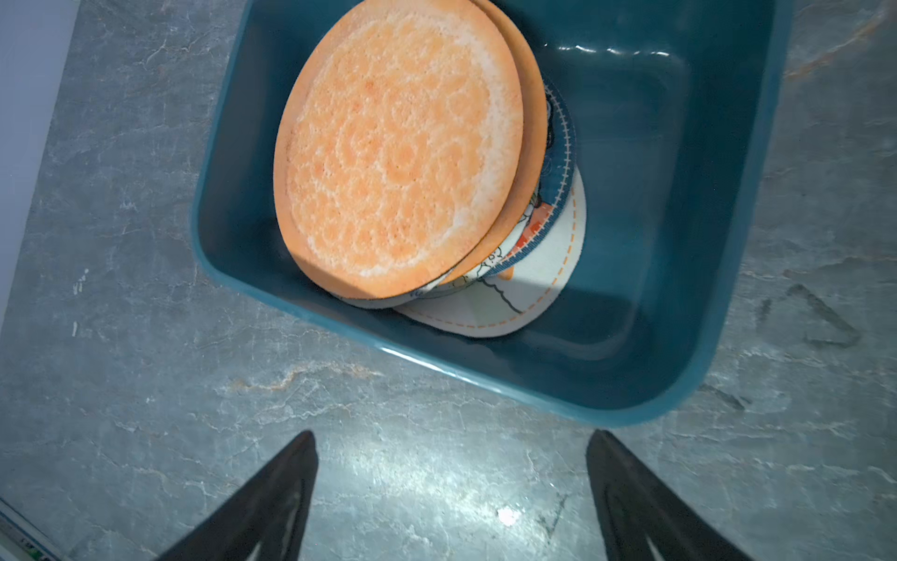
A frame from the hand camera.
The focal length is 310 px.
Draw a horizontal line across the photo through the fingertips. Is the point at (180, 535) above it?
no
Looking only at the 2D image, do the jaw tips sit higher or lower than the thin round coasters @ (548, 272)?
lower
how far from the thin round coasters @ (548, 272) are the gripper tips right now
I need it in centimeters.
16.1 cm
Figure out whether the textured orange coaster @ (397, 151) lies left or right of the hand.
left
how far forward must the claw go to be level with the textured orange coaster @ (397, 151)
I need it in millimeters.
169 mm
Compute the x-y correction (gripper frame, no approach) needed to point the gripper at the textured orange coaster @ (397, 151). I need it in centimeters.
left: 3.7 cm; up: 6.2 cm
